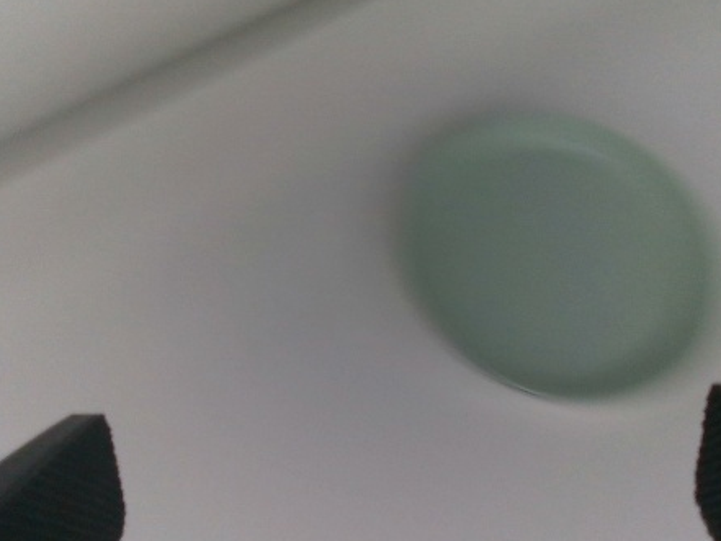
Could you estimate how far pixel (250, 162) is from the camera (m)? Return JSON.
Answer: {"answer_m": 0.510}
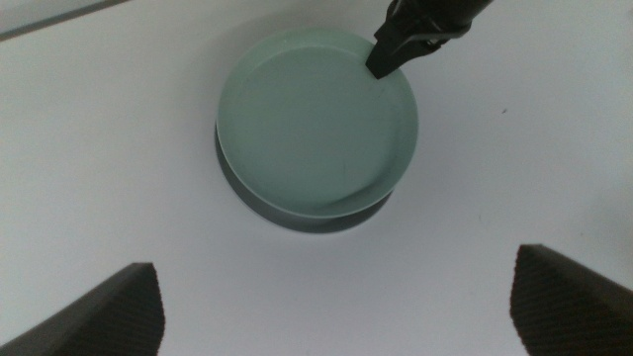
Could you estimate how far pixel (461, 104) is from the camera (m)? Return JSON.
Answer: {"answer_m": 0.522}
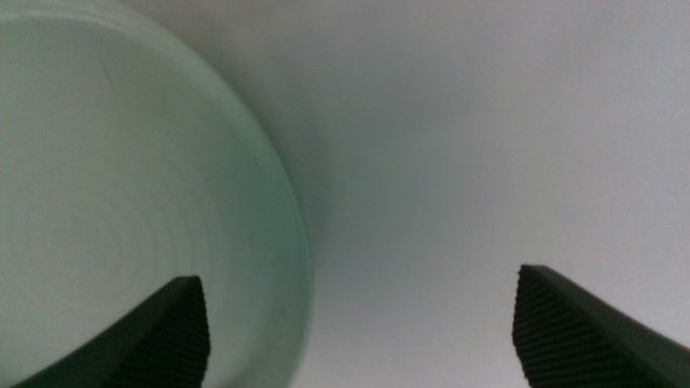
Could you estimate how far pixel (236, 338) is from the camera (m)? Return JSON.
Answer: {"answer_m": 0.196}
